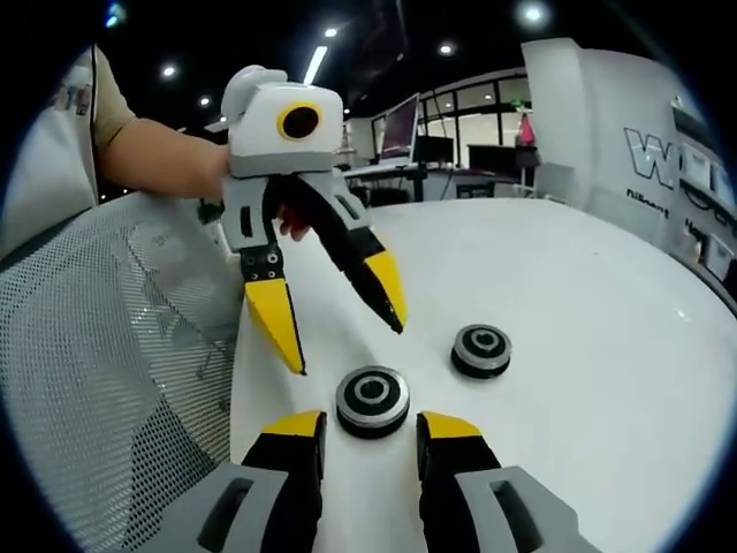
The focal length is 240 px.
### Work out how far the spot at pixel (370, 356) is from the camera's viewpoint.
About 6.9 inches.

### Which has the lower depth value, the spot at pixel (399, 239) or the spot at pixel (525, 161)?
I'd say the spot at pixel (399, 239).

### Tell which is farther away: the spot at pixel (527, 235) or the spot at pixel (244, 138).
That would be the spot at pixel (527, 235).

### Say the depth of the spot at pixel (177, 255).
The depth is 9.3 inches.

